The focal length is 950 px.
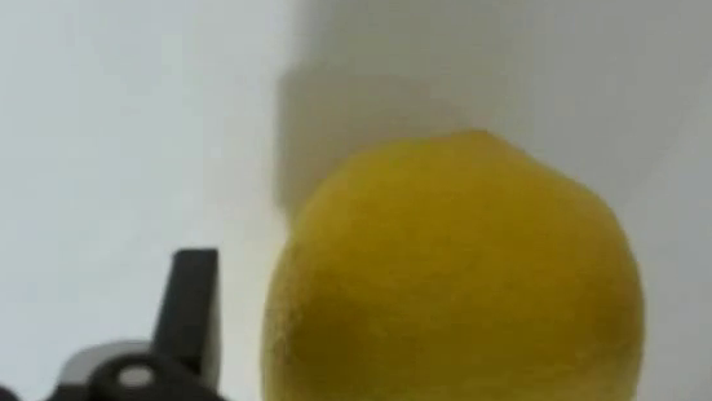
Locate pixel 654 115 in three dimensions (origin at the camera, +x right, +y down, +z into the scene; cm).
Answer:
(6.6, -1.9, 21.2)

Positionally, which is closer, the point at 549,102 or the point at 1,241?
the point at 1,241

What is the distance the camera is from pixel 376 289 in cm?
15.2

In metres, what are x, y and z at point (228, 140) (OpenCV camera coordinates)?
(-0.025, -0.012, 0.183)

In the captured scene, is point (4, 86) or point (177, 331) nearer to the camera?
point (177, 331)

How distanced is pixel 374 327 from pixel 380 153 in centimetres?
4.0

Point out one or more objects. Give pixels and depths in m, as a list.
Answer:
- lemon [456,312]: 0.151 m
- white plate [36,39]: 0.165 m

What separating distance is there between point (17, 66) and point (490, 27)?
0.302ft

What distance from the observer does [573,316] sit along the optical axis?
0.153m

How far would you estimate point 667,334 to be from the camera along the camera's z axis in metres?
0.234

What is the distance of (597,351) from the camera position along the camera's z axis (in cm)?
15.5

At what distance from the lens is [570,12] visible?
0.643 feet

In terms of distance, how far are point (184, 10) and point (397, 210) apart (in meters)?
0.055

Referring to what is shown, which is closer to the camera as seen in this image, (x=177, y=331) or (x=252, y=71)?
(x=177, y=331)

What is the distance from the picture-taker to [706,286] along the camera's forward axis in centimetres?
23.4

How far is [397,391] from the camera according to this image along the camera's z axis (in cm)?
15.2

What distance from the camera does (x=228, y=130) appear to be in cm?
18.3

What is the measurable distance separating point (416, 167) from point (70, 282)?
0.071 meters
